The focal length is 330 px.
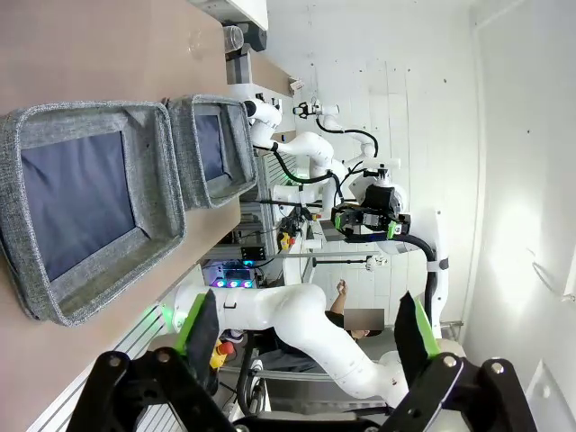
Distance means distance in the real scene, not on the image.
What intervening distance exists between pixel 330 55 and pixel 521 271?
2746 mm

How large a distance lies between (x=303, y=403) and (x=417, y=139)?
2923 millimetres

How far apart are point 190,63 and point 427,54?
9.752 feet

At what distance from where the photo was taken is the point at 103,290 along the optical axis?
0.347 m

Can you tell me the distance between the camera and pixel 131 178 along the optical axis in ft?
1.546

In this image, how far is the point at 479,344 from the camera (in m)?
3.213

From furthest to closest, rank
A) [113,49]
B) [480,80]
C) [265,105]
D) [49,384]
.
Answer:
1. [480,80]
2. [265,105]
3. [113,49]
4. [49,384]

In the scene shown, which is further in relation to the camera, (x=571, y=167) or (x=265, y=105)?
(x=571, y=167)

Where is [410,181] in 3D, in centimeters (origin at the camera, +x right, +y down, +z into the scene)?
(124.8, -41.6, 327.8)

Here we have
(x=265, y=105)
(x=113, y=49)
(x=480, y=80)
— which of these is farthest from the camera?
(x=480, y=80)

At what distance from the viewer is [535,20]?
157.7 cm

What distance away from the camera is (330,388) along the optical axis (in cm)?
304.8

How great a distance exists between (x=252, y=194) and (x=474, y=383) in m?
1.920

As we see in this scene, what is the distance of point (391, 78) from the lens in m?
2.958

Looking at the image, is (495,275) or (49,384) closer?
(49,384)

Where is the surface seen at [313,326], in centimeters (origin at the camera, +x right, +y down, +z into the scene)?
(5.0, 24.4, 73.1)

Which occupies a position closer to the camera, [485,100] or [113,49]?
[113,49]

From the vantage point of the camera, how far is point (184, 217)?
505 millimetres

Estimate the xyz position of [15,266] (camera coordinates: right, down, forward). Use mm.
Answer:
(-277, 46, 241)

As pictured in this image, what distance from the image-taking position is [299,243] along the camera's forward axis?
2343 mm

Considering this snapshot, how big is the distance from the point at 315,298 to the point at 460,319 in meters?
3.748

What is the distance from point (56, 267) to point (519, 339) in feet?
10.800

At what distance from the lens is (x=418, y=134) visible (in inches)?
122.12
